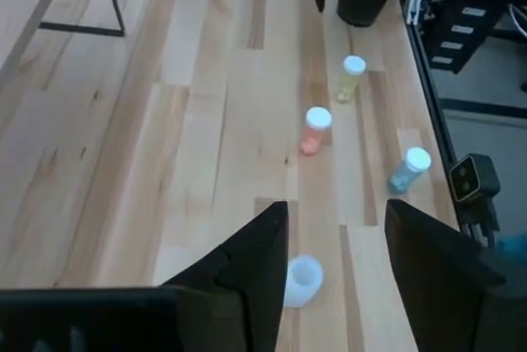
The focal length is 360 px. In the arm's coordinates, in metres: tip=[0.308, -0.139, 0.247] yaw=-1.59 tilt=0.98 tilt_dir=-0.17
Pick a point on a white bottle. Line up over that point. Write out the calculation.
White bottle: pixel (300, 278)
Where the gripper would land: (255, 341)
Offset right in the picture: about 0.027 m
Offset up in the picture: about 0.039 m
Picture right, in the arm's axes = (cos(yaw), sin(yaw)) = (cos(-1.59), sin(-1.59)) = (-0.019, -1.000)
Picture up, in the arm's axes = (-sin(yaw), cos(yaw)) = (1.000, -0.019)
Move = offset right * picture right + offset up * picture up = 0.027 * (-0.019, -1.000) + 0.039 * (1.000, -0.019) = (0.038, -0.028) m
New position = tip + move = (0.308, -0.139) + (0.038, -0.028) = (0.346, -0.167) m
Length of the move = sqrt(0.038^2 + (-0.028)^2) = 0.047 m
Lined up before moving (within 0.02 m)? 0.047 >= 0.02, so no
